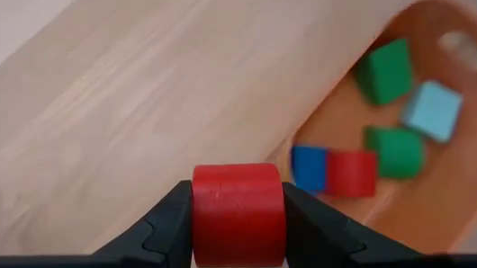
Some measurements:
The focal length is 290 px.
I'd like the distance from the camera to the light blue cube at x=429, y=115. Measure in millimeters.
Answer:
roughly 209 millimeters
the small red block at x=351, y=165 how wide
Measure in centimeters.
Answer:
roughly 3.3 centimeters
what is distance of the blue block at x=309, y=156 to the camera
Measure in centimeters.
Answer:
roughly 19.1 centimeters
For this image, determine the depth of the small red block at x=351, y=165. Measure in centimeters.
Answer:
roughly 19.1 centimeters
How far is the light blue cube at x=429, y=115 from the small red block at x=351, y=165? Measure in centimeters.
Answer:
roughly 7.7 centimeters
